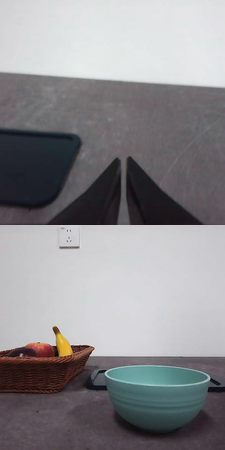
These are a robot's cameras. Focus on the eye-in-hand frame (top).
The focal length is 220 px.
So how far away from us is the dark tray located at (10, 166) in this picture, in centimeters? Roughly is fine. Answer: About 33 cm.
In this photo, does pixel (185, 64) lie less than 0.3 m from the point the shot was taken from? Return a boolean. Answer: False
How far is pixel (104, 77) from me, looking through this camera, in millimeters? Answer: Roughly 722 mm.
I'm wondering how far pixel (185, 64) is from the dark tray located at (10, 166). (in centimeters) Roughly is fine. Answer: About 56 cm apart.
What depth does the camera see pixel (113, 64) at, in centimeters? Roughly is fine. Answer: 70 cm.
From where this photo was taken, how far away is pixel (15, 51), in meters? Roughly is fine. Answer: About 0.72 m.
